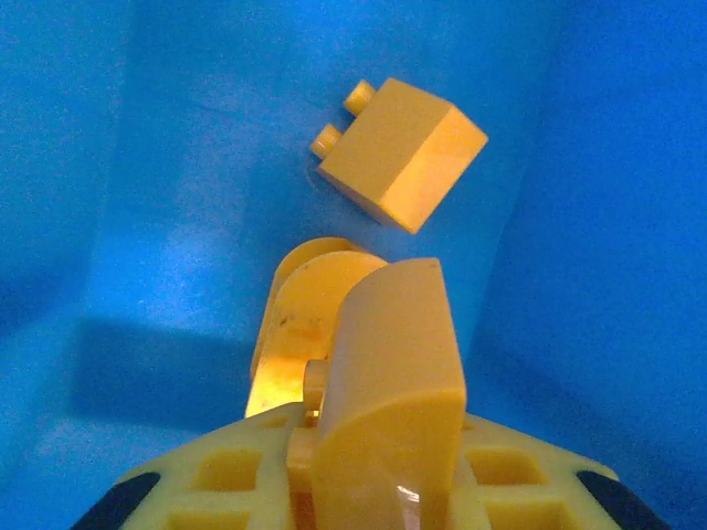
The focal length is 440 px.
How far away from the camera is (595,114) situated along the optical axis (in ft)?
0.391

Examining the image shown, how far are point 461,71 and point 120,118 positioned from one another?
10.4 cm

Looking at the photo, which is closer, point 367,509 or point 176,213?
point 367,509

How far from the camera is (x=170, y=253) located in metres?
0.132

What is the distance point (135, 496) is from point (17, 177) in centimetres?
7.0

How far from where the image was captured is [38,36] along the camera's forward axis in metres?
0.086

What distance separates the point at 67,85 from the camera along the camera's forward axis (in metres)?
0.098

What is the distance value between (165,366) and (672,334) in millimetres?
135

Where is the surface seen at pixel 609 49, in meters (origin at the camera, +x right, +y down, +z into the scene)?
(0.070, -0.061, 0.120)

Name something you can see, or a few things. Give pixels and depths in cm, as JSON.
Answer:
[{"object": "yellow-orange brick", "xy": [401, 155], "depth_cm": 10.7}]

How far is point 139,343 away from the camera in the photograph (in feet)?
0.441

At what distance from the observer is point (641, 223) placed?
9.7 cm

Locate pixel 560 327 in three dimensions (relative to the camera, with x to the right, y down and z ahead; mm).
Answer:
(53, 16, 114)

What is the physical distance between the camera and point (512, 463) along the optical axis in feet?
0.228

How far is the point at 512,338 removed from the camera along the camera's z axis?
0.429 feet

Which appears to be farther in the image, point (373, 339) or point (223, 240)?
point (223, 240)

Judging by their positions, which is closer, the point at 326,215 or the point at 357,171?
the point at 357,171

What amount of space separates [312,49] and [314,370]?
0.097m
